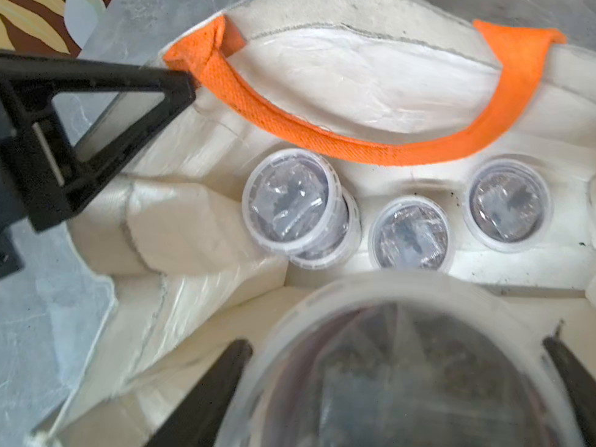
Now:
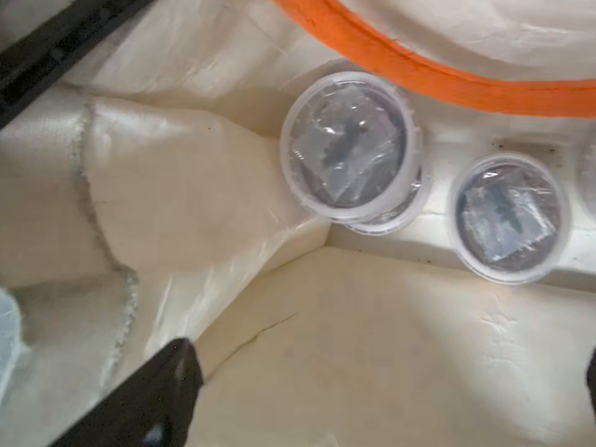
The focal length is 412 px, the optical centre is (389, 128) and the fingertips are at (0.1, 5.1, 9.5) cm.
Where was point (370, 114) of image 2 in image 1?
[305, 177]
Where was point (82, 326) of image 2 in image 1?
[139, 298]
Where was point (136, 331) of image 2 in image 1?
[163, 308]
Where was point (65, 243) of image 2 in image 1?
[122, 258]
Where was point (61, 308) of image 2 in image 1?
[131, 284]
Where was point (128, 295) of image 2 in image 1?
[162, 284]
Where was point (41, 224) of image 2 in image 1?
[108, 248]
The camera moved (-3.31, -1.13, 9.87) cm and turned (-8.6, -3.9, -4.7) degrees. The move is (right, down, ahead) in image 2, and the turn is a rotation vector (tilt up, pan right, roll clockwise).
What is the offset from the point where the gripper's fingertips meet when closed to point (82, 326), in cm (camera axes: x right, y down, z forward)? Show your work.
Same point in image 1: (139, 298)
Lens distortion: small
Without the rotation = (139, 298) rotated by (8.6, 3.9, 4.7) degrees = (176, 207)
Shift in y = 207 - 326 = -119 px
Pixels from centre = 207 - 128 = 79 px
Depth = (focal length · move down - pixels from centre · move ahead) / shift = (412 · (-1.13) - 79 · 9.87) / (-119) = (-465.56 - 779.73) / (-119) = -1245.29 / (-119) = 10.5 cm
Right of the camera ≈ -7.9 cm
Down from the camera ≈ 4.7 cm
From the fingertips = (right, down, depth) - fingertips = (-7.9, 4.7, 10.5) - (0.1, 5.1, 9.5) = (-8.0, -0.4, 1.0) cm
Between the fingers? no
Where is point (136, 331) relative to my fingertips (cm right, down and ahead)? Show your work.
Same point in image 1: (163, 308)
Lens distortion: small
Without the rotation = (163, 308) rotated by (8.6, 3.9, 4.7) degrees = (198, 218)
Shift in y = 218 - 331 = -113 px
Pixels from centre = 218 - 128 = 90 px
Depth = (focal length · move down - pixels from centre · move ahead) / shift = (412 · (-1.13) - 90 · 9.87) / (-113) = (-465.56 - 888.3) / (-113) = -1353.86 / (-113) = 12.0 cm
Right of the camera ≈ -7.5 cm
Down from the camera ≈ 5.5 cm
From the fingertips = (right, down, depth) - fingertips = (-7.5, 5.5, 12.0) - (0.1, 5.1, 9.5) = (-7.6, 0.4, 2.5) cm
Between the fingers? no
